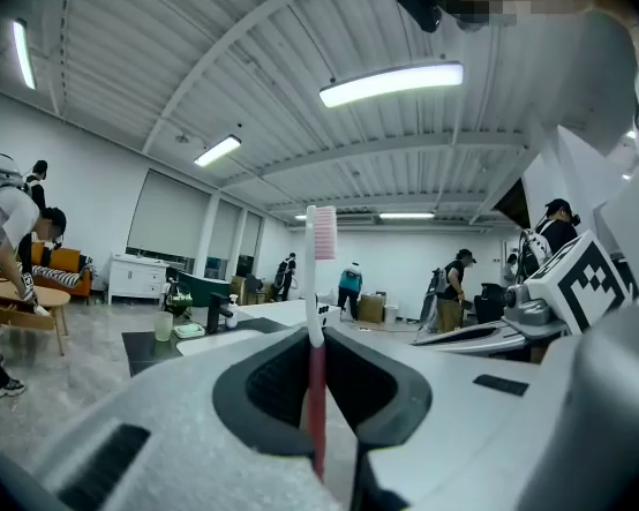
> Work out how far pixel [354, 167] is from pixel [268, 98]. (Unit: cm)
around 171.3 cm
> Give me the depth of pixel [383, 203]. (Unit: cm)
around 346.5 cm
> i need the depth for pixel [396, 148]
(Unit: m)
around 1.827 m
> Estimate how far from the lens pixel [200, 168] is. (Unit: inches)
around 119.0 in
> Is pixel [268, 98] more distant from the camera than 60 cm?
yes
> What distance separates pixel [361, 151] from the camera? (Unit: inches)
around 80.6 in
